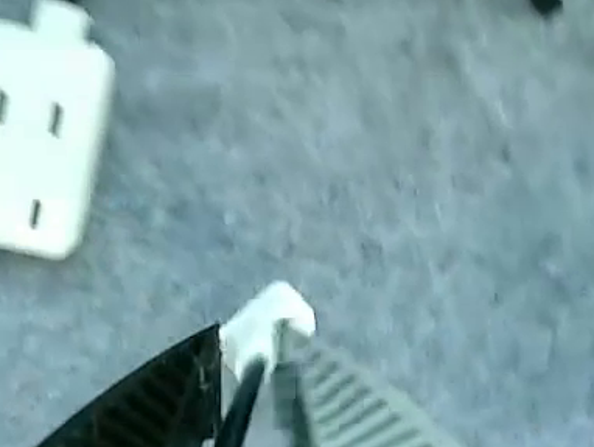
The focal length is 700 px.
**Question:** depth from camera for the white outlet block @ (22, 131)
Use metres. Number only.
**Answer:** 0.152

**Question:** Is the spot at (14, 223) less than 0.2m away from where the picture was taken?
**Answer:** Yep

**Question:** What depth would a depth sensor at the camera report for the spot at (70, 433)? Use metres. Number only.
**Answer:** 0.097

